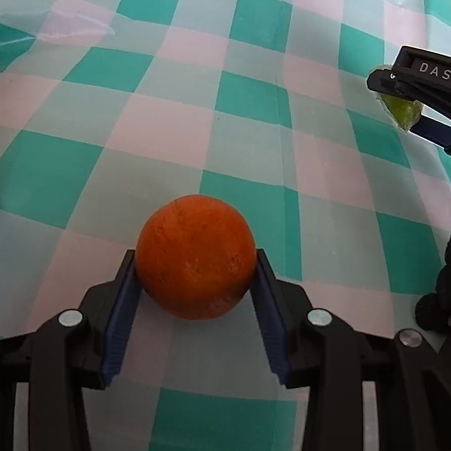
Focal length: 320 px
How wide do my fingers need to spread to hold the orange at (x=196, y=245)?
4.1 cm
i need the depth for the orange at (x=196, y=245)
9.8 cm
